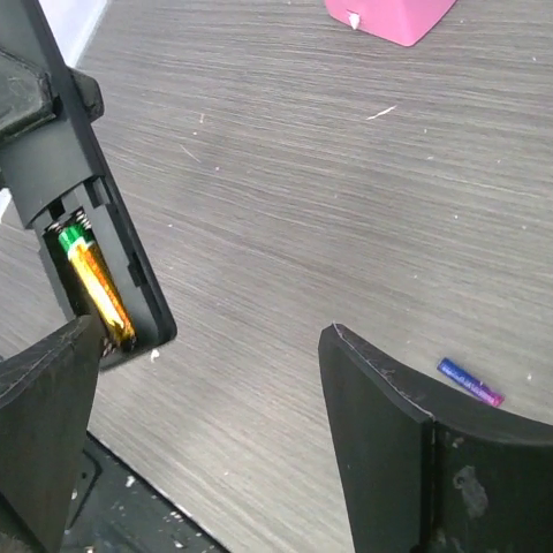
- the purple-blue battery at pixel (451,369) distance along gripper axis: 3.3 inches
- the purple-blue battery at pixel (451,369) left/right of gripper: right
